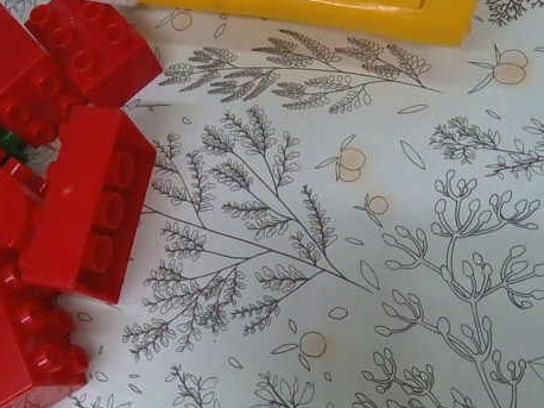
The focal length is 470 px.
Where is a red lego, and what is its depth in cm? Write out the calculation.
Pixel: (106, 56)
Opposite edges: (64, 69), (123, 18)
Span in the image = sqrt((123 - 64)^2 + (69 - 18)^2) = 78 px
Real span ≈ 3.1 cm
Depth = focal length * real span / span in the image = 470 * 3.1 / 78 = 18.7 cm
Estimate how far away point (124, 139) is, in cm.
16.7
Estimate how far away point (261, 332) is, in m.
0.16
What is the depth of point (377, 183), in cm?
16.9
